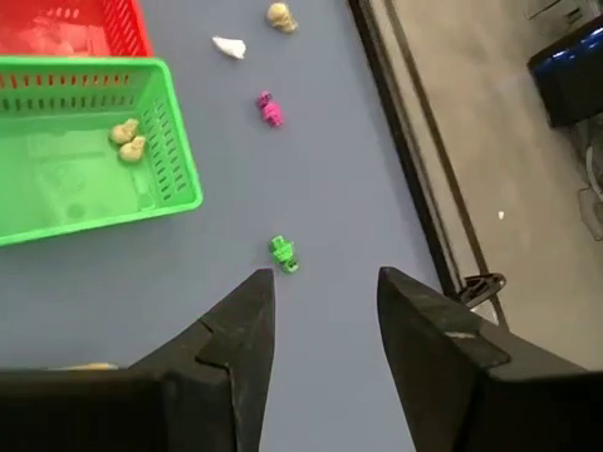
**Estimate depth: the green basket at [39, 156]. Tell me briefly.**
28.6 centimetres from the camera.

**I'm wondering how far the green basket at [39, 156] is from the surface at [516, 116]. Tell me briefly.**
It comes to 271.8 centimetres.

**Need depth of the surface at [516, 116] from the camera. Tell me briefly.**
Close to 248.3 centimetres.

